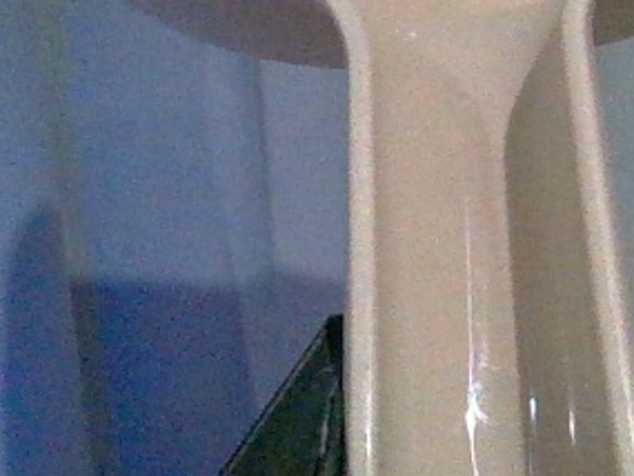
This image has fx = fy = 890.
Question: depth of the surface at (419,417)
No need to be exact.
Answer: 9 centimeters

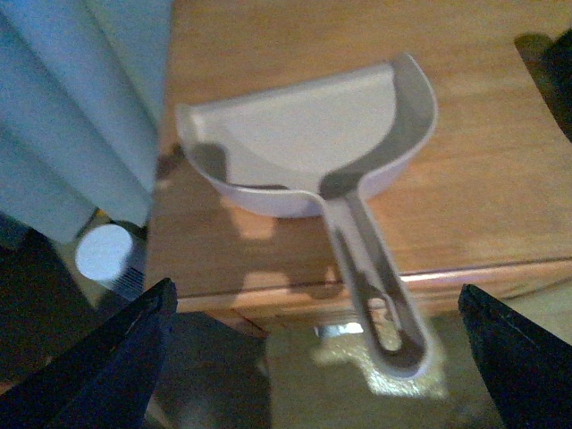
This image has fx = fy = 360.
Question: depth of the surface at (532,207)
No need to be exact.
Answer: 30 centimeters

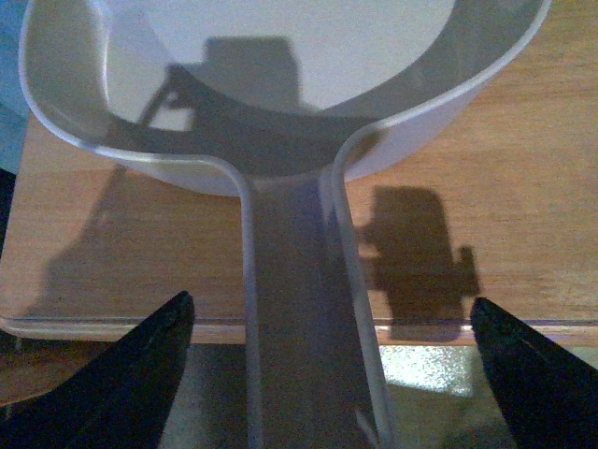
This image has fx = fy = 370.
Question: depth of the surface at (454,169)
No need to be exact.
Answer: 17 centimeters

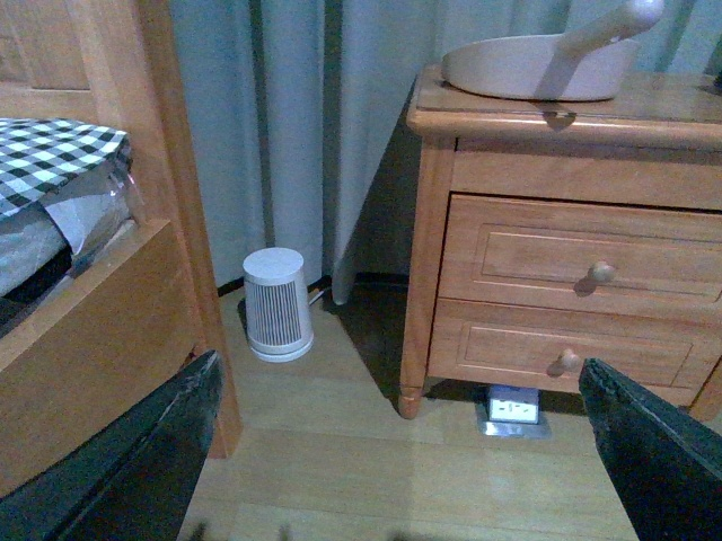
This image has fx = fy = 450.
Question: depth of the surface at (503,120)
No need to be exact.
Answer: 45 centimeters

